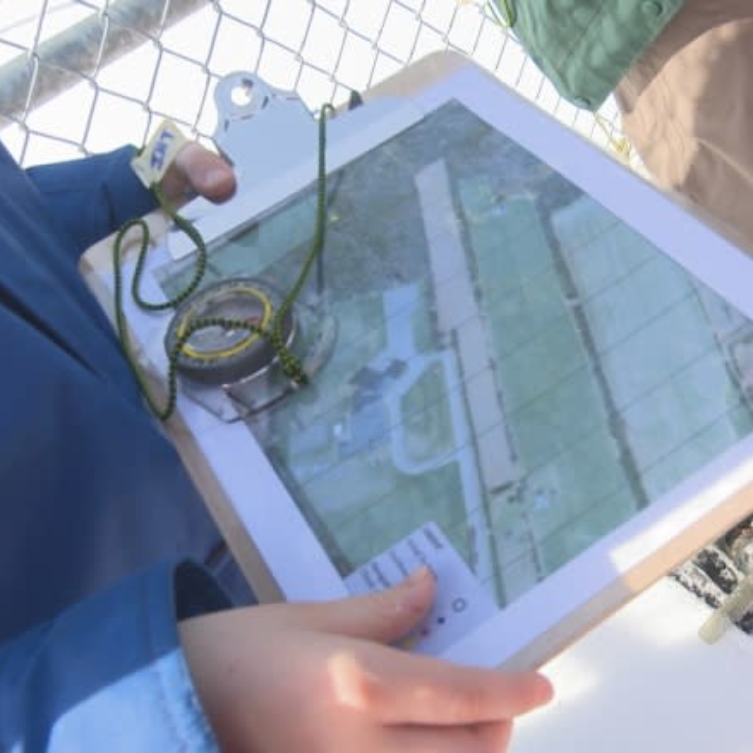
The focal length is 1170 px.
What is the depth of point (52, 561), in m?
0.610
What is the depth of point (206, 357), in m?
0.615
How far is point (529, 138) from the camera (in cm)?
68.3
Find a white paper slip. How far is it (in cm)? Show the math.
Location: (451, 587)
Opposite edges: (385, 551), (477, 625)
Span in the image = √((477 − 385)² + (625 − 551)²) = 118 px
Actual span ≈ 5.4 cm
Distance from the camera = focal length × actual span ÷ span in the image = 1170 × 5.4 ÷ 118 = 53.5 cm
